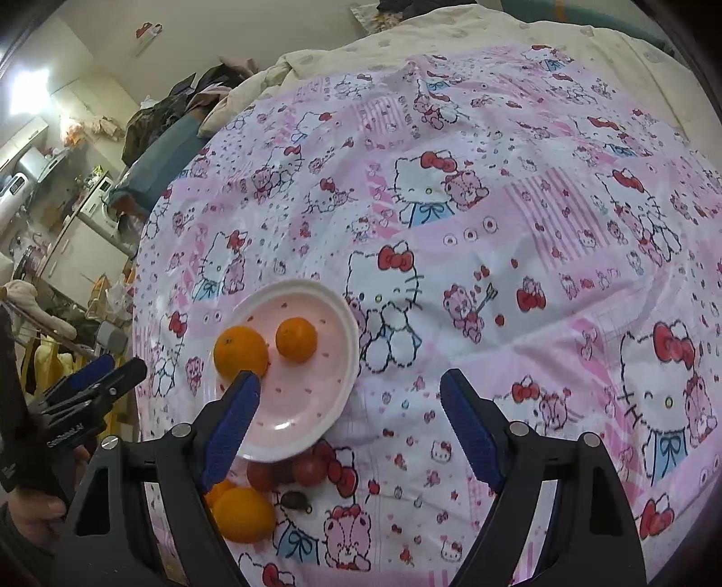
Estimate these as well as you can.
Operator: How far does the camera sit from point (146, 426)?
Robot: 299 mm.
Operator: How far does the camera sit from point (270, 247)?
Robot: 364 mm.
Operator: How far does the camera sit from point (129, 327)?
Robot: 1507 mm.
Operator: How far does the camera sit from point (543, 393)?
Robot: 167 mm.
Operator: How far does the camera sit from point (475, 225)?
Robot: 252 mm.
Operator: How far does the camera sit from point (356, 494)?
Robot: 190 mm.
